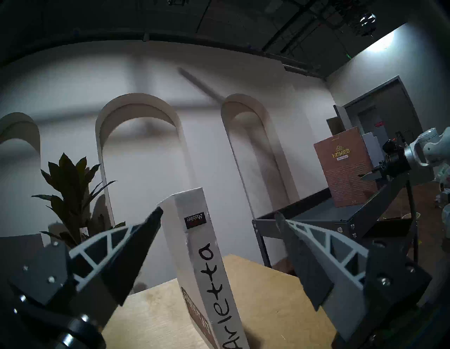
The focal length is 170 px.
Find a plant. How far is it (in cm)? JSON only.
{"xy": [69, 178], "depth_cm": 96.4}
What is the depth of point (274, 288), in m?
0.378
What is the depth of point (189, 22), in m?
3.354
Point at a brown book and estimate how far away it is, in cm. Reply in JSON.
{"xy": [344, 159], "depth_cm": 58.6}
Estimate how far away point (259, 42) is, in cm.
431.0
